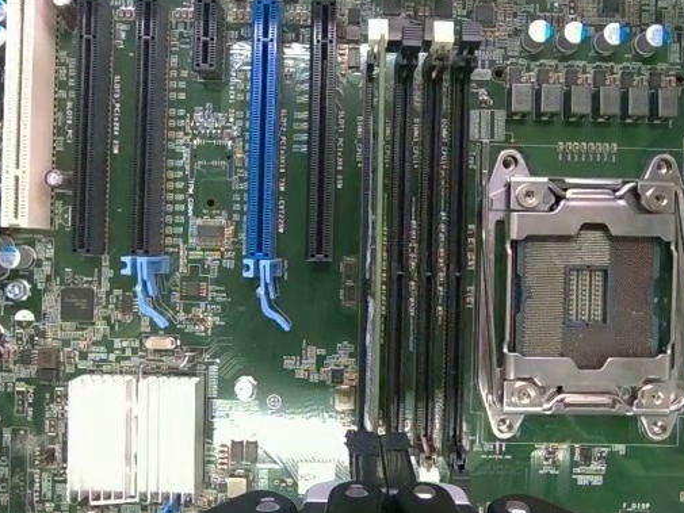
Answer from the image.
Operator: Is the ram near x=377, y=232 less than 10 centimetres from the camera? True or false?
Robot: false
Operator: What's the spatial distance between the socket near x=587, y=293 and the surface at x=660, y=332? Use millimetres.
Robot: About 31 millimetres.
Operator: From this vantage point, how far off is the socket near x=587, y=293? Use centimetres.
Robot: That's 18.8 centimetres.
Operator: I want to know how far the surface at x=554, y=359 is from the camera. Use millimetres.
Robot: About 186 millimetres from the camera.
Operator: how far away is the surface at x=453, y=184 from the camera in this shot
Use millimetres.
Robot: Looks like 190 millimetres.
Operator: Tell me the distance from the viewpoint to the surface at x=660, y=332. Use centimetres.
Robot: That's 18.9 centimetres.
